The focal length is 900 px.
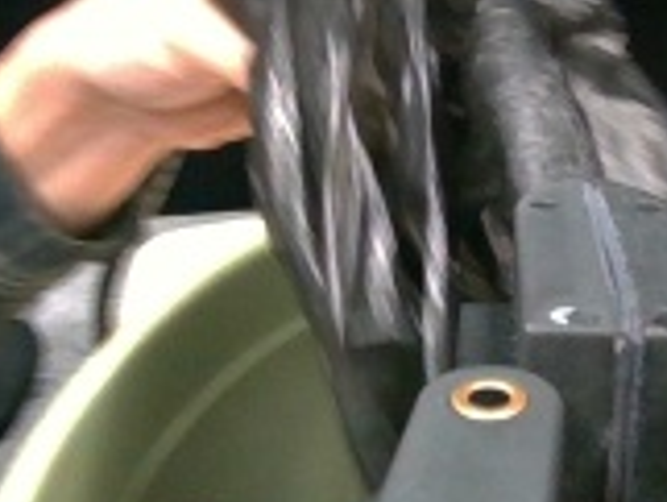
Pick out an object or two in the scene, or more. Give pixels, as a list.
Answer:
- bag (449, 105)

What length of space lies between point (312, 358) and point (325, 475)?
0.036m

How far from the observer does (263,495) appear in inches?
10.70

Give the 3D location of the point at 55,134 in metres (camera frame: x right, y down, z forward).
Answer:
(-0.095, -0.042, 0.337)

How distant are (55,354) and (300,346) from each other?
4.460ft

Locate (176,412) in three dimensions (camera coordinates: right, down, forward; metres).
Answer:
(-0.039, 0.042, 0.248)

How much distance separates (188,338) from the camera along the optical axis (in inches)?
9.76

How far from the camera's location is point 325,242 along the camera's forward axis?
144mm

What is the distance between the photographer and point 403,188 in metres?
0.147

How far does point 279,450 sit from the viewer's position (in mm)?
275

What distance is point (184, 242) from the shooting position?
598 mm

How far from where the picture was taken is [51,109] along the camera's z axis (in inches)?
13.02

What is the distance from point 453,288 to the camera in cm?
14.2

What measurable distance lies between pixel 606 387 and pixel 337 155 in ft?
0.250
